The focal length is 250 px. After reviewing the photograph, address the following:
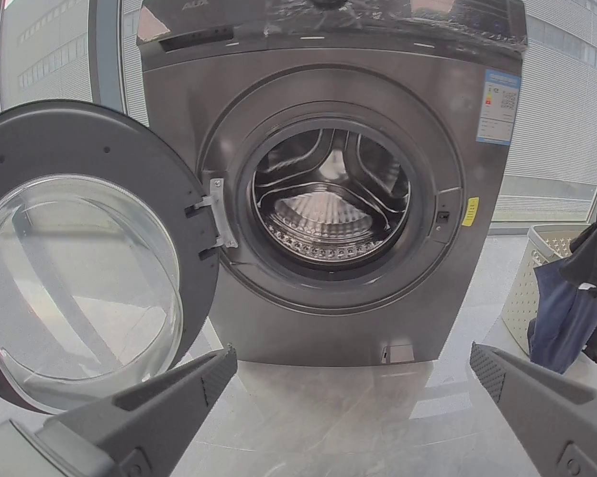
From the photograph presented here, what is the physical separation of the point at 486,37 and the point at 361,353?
0.698m

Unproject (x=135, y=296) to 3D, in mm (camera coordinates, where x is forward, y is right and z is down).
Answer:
(294, -211, 75)

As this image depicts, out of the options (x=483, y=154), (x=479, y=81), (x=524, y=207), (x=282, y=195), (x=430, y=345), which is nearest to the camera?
(x=479, y=81)

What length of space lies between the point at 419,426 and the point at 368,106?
694 millimetres

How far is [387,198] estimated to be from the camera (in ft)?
2.249

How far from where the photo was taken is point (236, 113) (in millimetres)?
346

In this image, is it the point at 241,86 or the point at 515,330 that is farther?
the point at 515,330

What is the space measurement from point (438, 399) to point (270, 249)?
572mm

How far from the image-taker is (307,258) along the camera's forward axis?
1.822ft

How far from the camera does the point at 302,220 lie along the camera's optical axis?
721 millimetres

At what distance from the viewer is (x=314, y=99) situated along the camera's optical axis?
0.322 meters

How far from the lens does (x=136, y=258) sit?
28.6 cm

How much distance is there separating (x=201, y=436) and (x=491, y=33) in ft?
3.193

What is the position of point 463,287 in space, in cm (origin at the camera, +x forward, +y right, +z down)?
(44.5, 34.2, 10.9)

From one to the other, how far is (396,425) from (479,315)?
19.81 inches

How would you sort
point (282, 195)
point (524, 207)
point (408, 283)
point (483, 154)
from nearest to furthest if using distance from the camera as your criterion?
point (483, 154)
point (408, 283)
point (282, 195)
point (524, 207)

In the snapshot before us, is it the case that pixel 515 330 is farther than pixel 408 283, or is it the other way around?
pixel 515 330

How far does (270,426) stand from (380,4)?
0.837 meters

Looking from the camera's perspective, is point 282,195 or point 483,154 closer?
point 483,154

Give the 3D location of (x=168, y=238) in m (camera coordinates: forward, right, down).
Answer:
(0.356, -0.194, 0.001)

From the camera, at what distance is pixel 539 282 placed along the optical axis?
1.476 feet

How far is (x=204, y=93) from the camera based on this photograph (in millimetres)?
330

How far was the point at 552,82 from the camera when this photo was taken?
70.4 centimetres
